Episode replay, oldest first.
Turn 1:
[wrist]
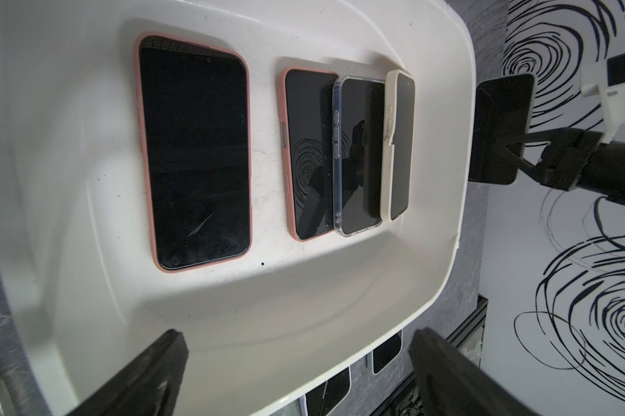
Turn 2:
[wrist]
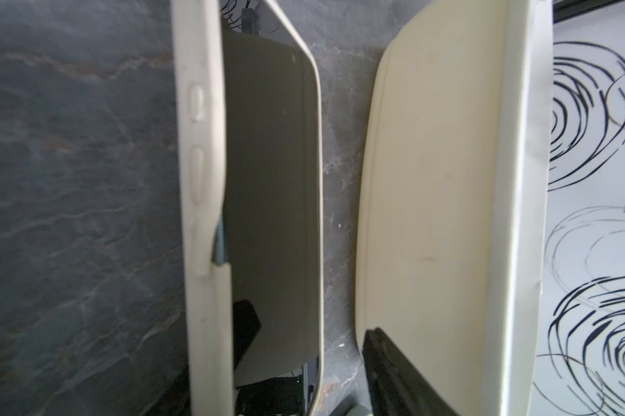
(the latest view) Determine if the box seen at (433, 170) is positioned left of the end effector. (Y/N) N
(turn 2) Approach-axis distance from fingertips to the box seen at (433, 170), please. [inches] That'd be 1.5 in.
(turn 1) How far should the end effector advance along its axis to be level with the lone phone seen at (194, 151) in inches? 4.3 in more.
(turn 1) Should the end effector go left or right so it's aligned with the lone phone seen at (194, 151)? Left, I think.
